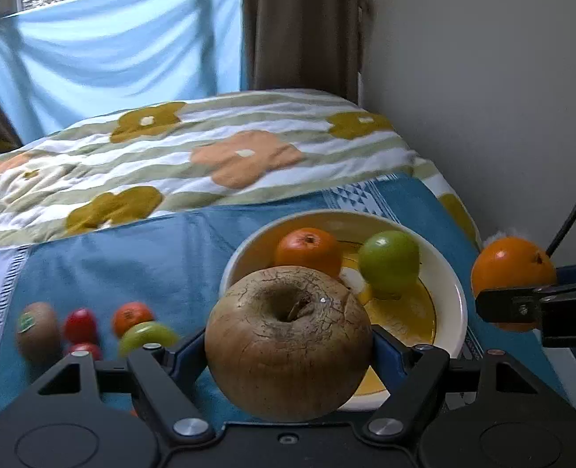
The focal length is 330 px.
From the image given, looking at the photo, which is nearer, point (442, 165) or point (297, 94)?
point (442, 165)

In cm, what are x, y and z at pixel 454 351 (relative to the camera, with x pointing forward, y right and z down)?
(20.7, 12.1, 8.3)

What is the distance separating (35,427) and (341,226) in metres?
0.307

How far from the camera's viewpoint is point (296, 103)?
44.07 inches

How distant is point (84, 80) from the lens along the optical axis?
1200 millimetres

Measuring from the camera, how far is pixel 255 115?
1035mm

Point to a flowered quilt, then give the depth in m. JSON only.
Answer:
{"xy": [205, 149], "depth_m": 0.873}

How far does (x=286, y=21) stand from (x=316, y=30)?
0.143m

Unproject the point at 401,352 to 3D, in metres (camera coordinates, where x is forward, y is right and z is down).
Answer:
(0.101, 0.038, 0.039)

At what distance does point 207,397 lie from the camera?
0.700 ft

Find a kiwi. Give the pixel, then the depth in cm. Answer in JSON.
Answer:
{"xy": [36, 330], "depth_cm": 21.0}

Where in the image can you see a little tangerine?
(131, 317)

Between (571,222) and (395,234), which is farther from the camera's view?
(571,222)

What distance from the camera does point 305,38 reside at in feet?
4.147

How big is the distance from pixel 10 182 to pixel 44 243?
2.488 ft

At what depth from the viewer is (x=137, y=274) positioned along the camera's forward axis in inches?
12.03

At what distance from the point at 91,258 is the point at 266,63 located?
4.095 ft

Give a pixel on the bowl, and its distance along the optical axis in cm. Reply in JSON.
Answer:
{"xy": [455, 299], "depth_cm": 24.7}

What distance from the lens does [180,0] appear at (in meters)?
1.136

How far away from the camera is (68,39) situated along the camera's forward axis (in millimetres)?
1046

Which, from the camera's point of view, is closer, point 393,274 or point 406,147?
point 393,274

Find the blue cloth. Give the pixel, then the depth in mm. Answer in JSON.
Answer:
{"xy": [117, 260], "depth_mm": 320}

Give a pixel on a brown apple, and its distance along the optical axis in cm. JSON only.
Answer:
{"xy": [289, 341], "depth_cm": 11.0}
